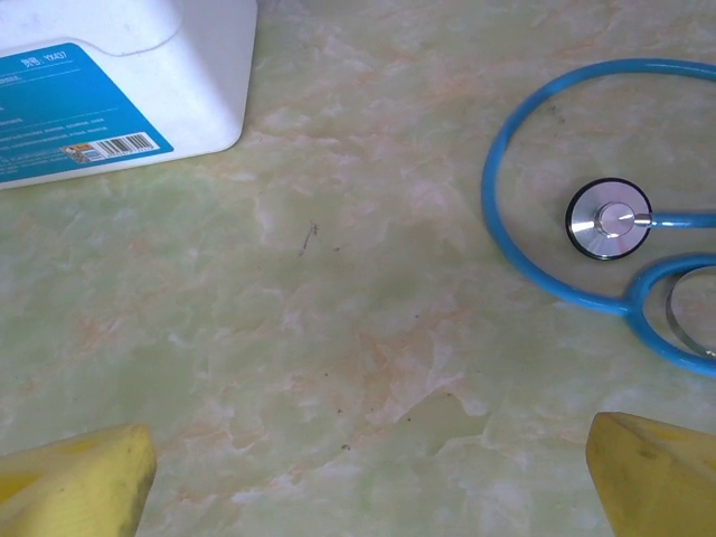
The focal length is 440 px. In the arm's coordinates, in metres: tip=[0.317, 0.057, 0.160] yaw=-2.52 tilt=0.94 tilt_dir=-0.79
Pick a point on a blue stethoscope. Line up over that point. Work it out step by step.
Blue stethoscope: pixel (526, 112)
Where the gripper would land: (429, 474)
Offset right in the image: about 0.087 m
Offset up in the image: about 0.222 m
Image right, in the arm's axes = (cos(yaw), sin(yaw)) = (cos(-2.52), sin(-2.52)) = (-0.813, -0.582)
Image up, in the arm's axes = (-sin(yaw), cos(yaw)) = (0.582, -0.813)
Move = offset right * image right + offset up * image up = 0.087 * (-0.813, -0.582) + 0.222 * (0.582, -0.813) = (0.058, -0.231) m
New position = tip + move = (0.317, 0.057) + (0.058, -0.231) = (0.375, -0.174) m
Length of the move = sqrt(0.058^2 + (-0.231)^2) = 0.238 m
Lined up to begin with (within 0.02 m)? 0.238 >= 0.02, so no
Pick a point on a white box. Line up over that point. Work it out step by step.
White box: pixel (123, 78)
Where the gripper would land: (429, 474)
Offset right in the image: about -0.162 m
Offset up in the image: about 0.222 m
Image right, in the arm's axes = (cos(yaw), sin(yaw)) = (cos(-2.52), sin(-2.52)) = (-0.813, -0.582)
Image up, in the arm's axes = (-sin(yaw), cos(yaw)) = (0.582, -0.813)
Move = offset right * image right + offset up * image up = -0.162 * (-0.813, -0.582) + 0.222 * (0.582, -0.813) = (0.261, -0.086) m
New position = tip + move = (0.317, 0.057) + (0.261, -0.086) = (0.578, -0.029) m
Length of the move = sqrt(0.261^2 + (-0.086)^2) = 0.275 m
Lined up to begin with (within 0.02 m)? 0.275 >= 0.02, so no
